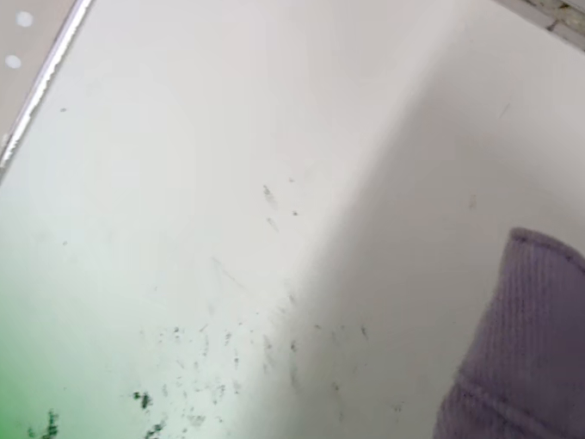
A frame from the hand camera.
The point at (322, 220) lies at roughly 0.295 m from the camera.
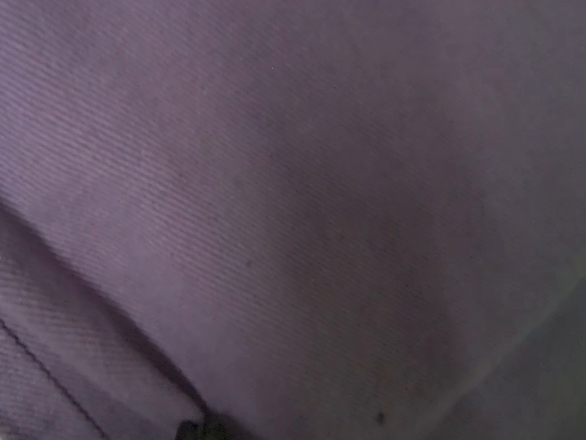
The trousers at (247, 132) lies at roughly 0.092 m from the camera.
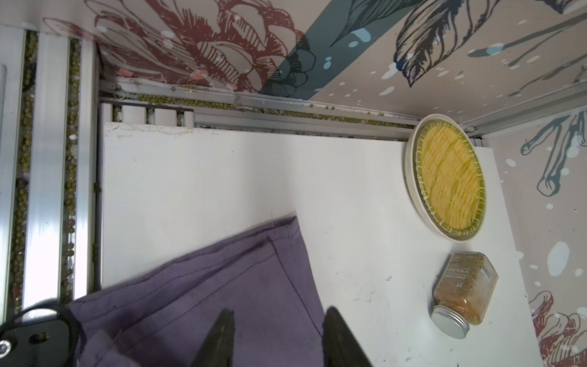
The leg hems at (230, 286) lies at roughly 0.258 m from the camera.
